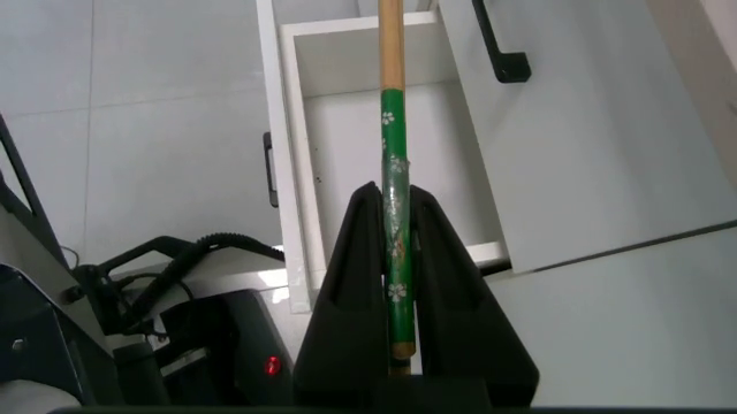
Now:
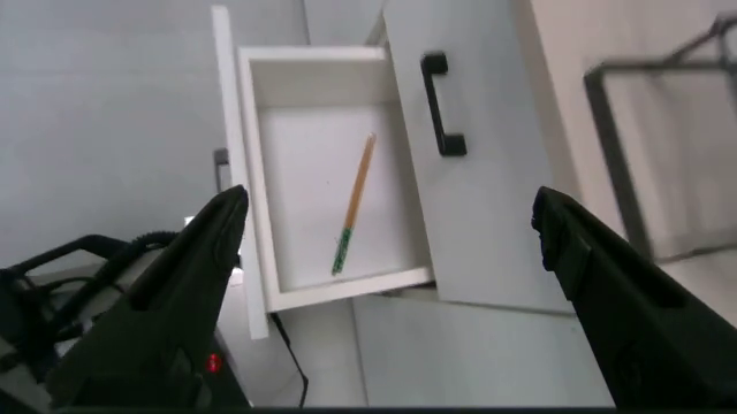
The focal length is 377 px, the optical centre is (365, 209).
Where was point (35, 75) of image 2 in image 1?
[130, 105]
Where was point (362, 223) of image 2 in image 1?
hidden
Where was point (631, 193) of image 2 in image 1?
out of view
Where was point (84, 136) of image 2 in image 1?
[166, 154]
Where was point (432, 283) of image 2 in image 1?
[506, 263]
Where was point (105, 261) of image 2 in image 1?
[171, 260]
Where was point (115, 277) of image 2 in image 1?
[182, 276]
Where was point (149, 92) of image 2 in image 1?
[221, 111]
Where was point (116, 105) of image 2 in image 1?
[193, 124]
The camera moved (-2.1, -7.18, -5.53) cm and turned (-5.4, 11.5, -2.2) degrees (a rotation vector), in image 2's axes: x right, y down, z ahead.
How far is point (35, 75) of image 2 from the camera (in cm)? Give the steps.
Same point in image 1: (130, 105)
Lens distortion: small
With the camera's turn undone = (130, 105) rotated by (5.4, -11.5, 2.2) degrees = (2, 31)
Shift in y = 31 - 75 = -44 px
Pixels from centre = 31 - 209 = -178 px
Depth = (focal length * move down - pixels from centre * move ahead) / shift = (377 * (-7.18) - (-178) * (-5.53)) / (-44) = (-2706.86 - 984.34) / (-44) = -3691.2 / (-44) = 83.9 cm
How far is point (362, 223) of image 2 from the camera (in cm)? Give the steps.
Same point in image 1: hidden, so can't triangulate
Depth ≈ 57.7 cm
